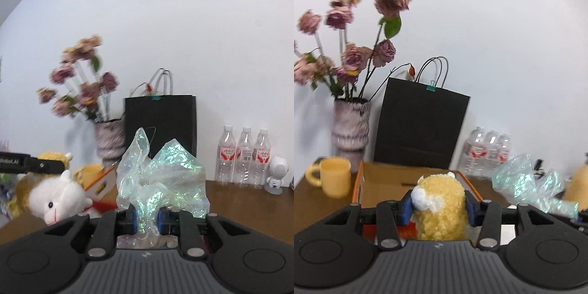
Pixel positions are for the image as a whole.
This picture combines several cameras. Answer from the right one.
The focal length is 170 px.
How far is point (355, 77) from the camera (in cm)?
33.8
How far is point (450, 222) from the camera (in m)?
0.111
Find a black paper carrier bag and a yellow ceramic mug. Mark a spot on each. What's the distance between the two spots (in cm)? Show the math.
Black paper carrier bag: at (421, 122), depth ≈ 48.2 cm
Yellow ceramic mug: at (331, 179), depth ≈ 35.2 cm
Difference in the image plane ≈ 26.4 cm
Depth difference = 48.2 − 35.2 = 13.0 cm
Total distance = √(difference in the image plane² + depth difference²) = √(26.4² + 13.0²) = 29.4 cm
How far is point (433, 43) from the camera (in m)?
0.491
